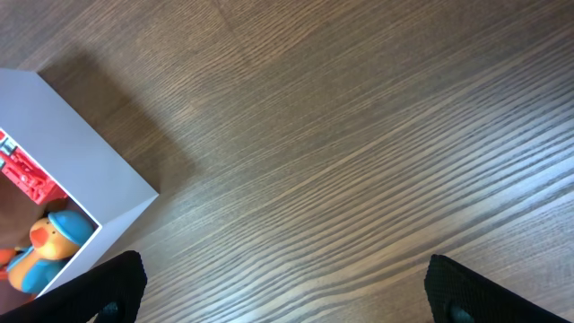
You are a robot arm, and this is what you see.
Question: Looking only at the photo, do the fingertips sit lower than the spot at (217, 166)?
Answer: yes

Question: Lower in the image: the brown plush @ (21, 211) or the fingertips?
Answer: the fingertips

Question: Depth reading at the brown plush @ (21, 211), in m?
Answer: 0.293

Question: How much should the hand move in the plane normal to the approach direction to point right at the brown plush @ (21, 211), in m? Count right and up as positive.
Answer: -0.269, -0.098

